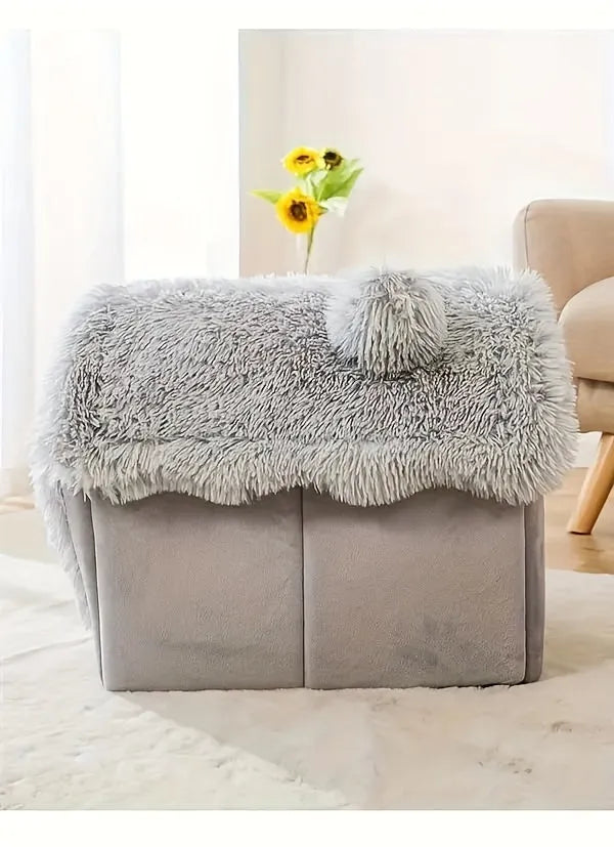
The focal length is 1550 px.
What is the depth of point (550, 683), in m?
1.351
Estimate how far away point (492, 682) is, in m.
1.342
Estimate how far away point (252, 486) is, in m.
1.271
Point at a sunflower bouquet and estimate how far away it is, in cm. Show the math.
Position in the image: (313, 191)
Endpoints: (290, 230), (338, 152)
Apparent span = √((338 - 290)² + (230 - 152)²) = 92 px
Actual span ≈ 15.7 cm
Distance = focal length × actual span / apparent span = 1550 × 15.7 / 92 = 264.5 cm
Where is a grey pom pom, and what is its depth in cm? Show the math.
Position in the image: (387, 322)
Endpoints: (326, 318), (446, 327)
Apparent span = √((446 - 326)² + (327 - 318)²) = 120 px
Actual span ≈ 9.8 cm
Distance = focal length × actual span / apparent span = 1550 × 9.8 / 120 = 126.6 cm
